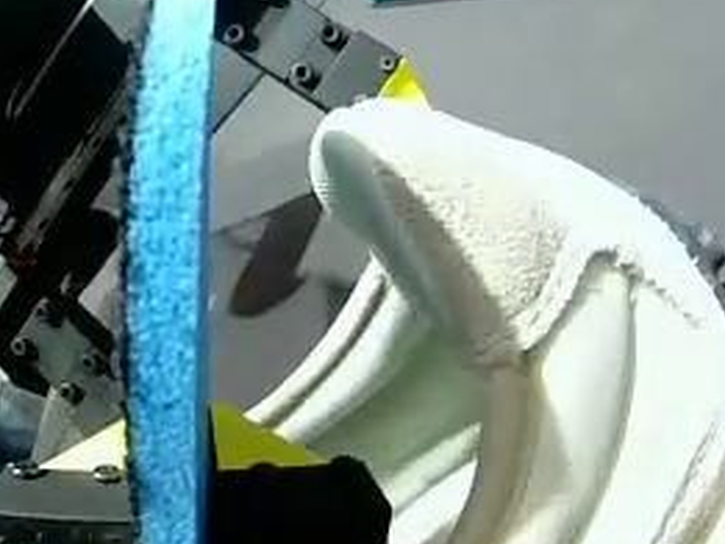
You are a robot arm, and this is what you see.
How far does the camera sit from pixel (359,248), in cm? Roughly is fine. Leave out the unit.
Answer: 34
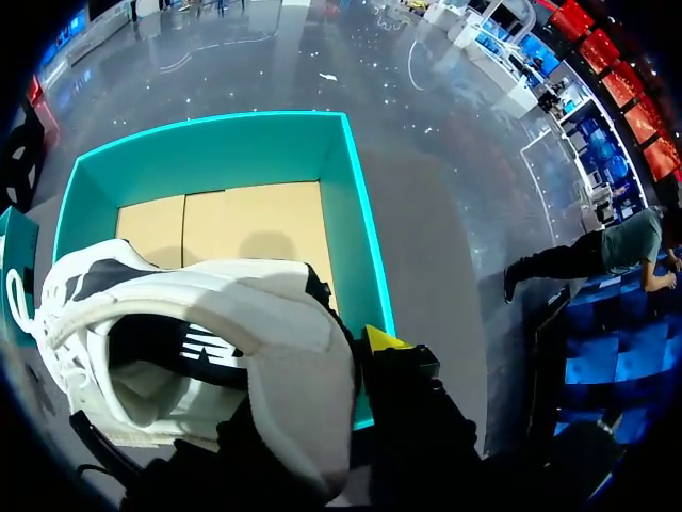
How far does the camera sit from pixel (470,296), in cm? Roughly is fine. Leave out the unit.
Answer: 37
